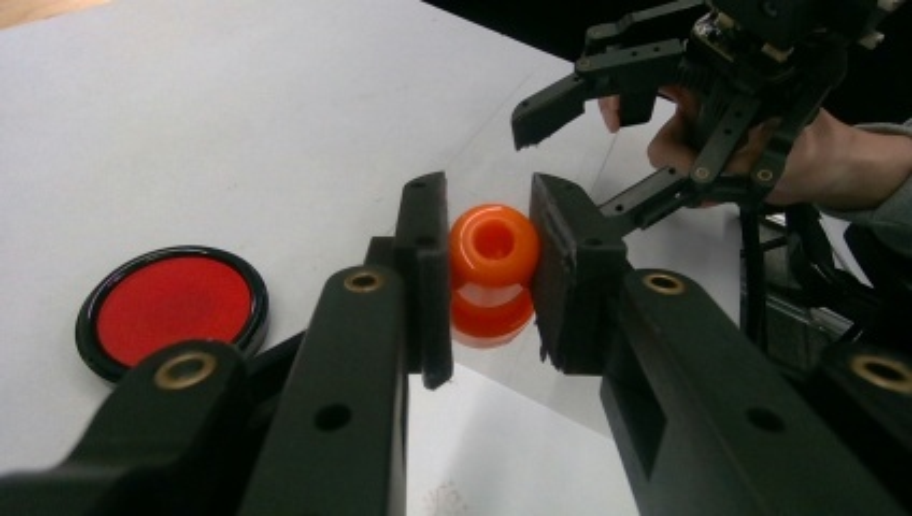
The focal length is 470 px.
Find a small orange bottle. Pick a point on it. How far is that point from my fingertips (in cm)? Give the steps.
Where the fingertips would meet: at (476, 237), depth ≈ 10.8 cm
Small orange bottle: at (491, 233), depth ≈ 10.4 cm
Ahead = object depth - fingertip depth = 10.4 - 10.8 = -0.4 cm
Right of the fingertips ≈ 0.3 cm
Down from the fingertips ≈ -0.1 cm
Distance = √(ahead² + right² + down²) = √((-0.4)² + 0.3² + (-0.1)²) = 0.5 cm
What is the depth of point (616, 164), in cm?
35.4
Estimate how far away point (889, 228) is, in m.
0.262
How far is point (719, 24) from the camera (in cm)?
21.1
